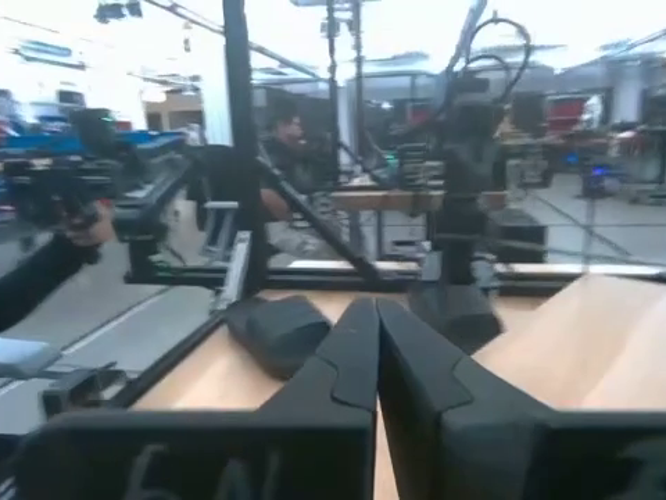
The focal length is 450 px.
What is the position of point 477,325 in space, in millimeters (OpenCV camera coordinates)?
(174, 90, 538)

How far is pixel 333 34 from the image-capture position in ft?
9.97

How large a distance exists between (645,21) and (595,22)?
411 mm

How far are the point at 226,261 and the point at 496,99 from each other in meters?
0.58

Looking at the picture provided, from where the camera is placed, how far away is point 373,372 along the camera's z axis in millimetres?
68

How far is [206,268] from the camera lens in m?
0.91

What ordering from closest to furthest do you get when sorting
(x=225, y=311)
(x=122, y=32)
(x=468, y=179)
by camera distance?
1. (x=468, y=179)
2. (x=225, y=311)
3. (x=122, y=32)

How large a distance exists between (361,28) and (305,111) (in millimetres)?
680

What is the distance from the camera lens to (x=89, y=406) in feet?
1.42

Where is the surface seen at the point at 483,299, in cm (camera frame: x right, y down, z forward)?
(19.4, 6.4, 58.0)

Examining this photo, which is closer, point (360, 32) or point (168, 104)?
point (360, 32)

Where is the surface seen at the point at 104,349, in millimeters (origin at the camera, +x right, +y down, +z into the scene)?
(-1359, 591, 2670)

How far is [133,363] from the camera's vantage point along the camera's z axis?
8.099ft

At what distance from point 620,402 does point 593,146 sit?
181.18 inches

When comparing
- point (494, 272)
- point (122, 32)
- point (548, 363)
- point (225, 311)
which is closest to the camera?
point (548, 363)

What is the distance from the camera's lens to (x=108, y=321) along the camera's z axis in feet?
10.34

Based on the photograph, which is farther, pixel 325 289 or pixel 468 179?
pixel 325 289

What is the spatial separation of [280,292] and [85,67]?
164.03 inches

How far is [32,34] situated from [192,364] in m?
4.39

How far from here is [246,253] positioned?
0.81m

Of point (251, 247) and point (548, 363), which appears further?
point (251, 247)

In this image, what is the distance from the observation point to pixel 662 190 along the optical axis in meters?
4.24

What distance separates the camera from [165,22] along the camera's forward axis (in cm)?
389.1
